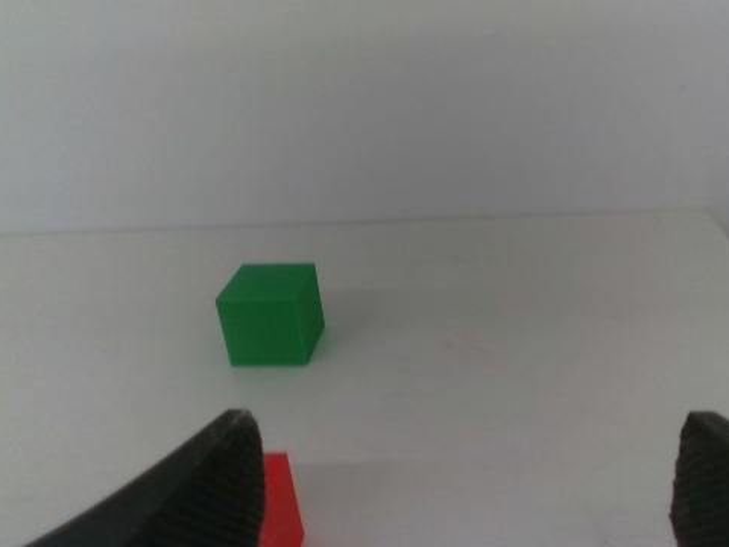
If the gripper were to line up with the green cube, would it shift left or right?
left

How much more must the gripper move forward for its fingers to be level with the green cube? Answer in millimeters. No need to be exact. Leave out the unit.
291

